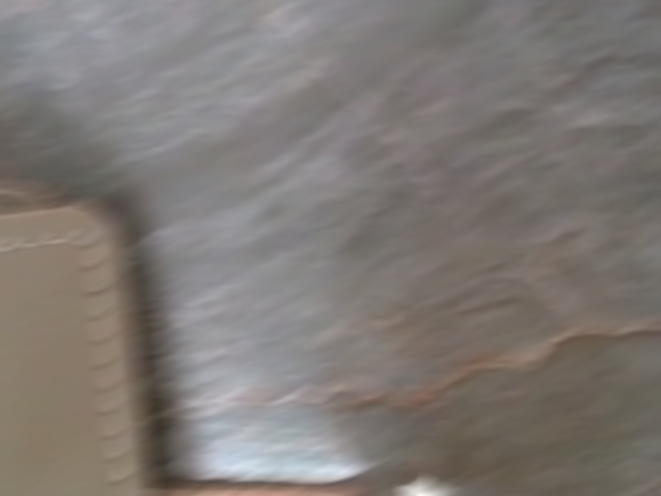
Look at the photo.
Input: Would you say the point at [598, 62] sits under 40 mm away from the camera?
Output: No
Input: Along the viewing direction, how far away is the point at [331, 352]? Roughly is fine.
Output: Approximately 104 mm
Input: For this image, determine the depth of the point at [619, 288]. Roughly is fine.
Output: Approximately 93 mm
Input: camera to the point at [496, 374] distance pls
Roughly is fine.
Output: Approximately 99 mm
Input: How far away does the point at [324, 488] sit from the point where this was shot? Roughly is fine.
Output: Approximately 110 mm
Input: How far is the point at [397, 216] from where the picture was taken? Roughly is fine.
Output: Approximately 97 mm
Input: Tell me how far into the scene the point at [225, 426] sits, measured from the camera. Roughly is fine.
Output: Approximately 111 mm
